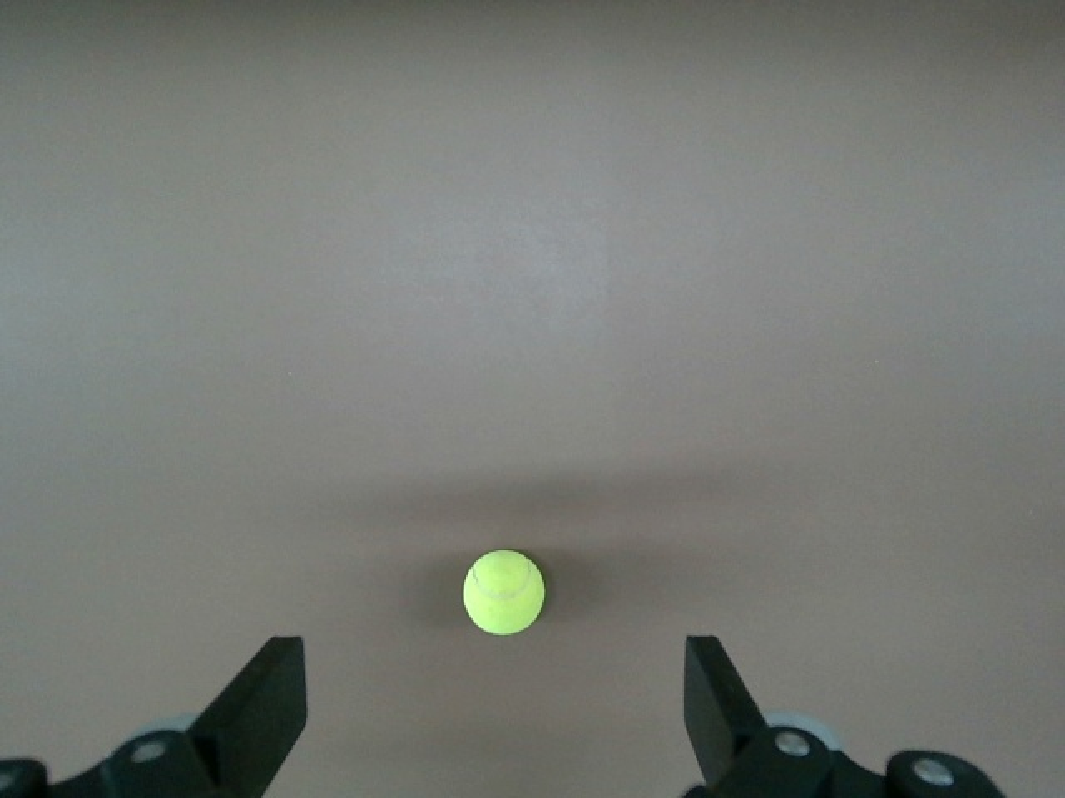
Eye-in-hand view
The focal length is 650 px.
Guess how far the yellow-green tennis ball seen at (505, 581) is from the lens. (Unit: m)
Roughly 0.497 meters from the viewpoint.
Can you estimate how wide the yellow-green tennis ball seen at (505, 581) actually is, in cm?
roughly 6.4 centimeters
